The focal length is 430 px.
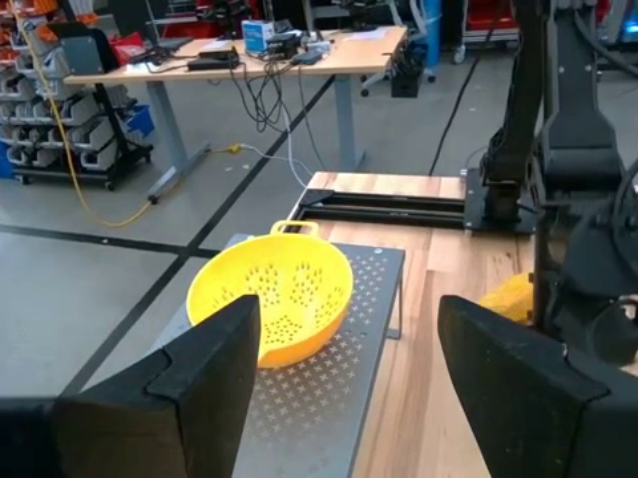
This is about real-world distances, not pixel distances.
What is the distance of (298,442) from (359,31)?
2417 millimetres

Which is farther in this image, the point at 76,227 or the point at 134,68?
the point at 76,227

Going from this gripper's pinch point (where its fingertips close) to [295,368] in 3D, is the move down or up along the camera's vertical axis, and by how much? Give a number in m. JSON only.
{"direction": "down", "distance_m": 0.098}

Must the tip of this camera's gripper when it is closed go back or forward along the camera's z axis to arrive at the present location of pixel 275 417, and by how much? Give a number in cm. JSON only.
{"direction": "forward", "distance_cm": 24.3}

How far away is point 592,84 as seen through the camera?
416 millimetres

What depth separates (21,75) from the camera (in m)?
2.591

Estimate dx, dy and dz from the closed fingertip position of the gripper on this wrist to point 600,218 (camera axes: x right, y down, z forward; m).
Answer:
(0.212, -0.036, 0.229)

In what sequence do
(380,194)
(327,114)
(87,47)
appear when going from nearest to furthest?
(380,194)
(87,47)
(327,114)

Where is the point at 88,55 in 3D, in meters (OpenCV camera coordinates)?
(-1.267, -1.011, 2.336)

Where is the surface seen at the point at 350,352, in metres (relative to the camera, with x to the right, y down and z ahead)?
(0.029, 0.107, 0.403)

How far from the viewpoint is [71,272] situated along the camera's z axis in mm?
2230

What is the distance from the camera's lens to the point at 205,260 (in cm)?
217.6

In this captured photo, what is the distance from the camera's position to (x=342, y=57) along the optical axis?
2.014 metres

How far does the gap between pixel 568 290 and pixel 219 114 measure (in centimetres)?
375.2

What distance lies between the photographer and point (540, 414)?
67mm

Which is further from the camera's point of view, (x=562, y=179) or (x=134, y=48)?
(x=134, y=48)

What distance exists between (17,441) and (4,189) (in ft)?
12.717

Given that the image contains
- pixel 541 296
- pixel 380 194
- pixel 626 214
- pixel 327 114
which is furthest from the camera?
pixel 327 114

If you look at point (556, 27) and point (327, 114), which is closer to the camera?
point (556, 27)

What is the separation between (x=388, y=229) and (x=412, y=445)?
1.353ft

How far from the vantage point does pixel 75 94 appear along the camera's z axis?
2647mm

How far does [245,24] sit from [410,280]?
1.975m

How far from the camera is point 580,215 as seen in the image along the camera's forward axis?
34.7 cm

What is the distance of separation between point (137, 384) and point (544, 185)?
1.383 ft

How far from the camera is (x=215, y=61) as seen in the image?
2.150 metres

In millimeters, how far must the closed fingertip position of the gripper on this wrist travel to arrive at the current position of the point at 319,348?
309

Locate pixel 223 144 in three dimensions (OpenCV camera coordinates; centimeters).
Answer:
(-72.6, -72.4, 328.1)
